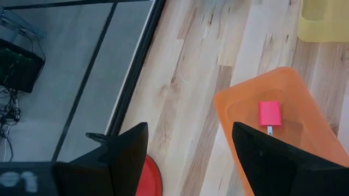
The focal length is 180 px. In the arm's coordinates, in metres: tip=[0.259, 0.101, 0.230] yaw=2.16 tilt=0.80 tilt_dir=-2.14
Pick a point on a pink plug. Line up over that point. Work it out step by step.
Pink plug: pixel (270, 114)
Going straight down, the gripper lands at: (233, 155)
Offset right in the image ≈ 0.066 m
Offset up in the image ≈ 0.058 m
Image right, in the arm's axes = (cos(yaw), sin(yaw)) = (cos(2.16), sin(2.16)) = (-0.556, 0.831)
Image up, in the arm's axes = (-sin(yaw), cos(yaw)) = (-0.831, -0.556)
Move = offset right · image right + offset up · image up = 0.066 · (-0.556, 0.831) + 0.058 · (-0.831, -0.556) = (-0.085, 0.023) m
New position = tip + move = (0.259, 0.101) + (-0.085, 0.023) = (0.174, 0.124) m
Length of the move = √((-0.085)² + 0.023²) = 0.088 m
Already lined up (within 0.02 m)? 0.088 ≥ 0.02, so no
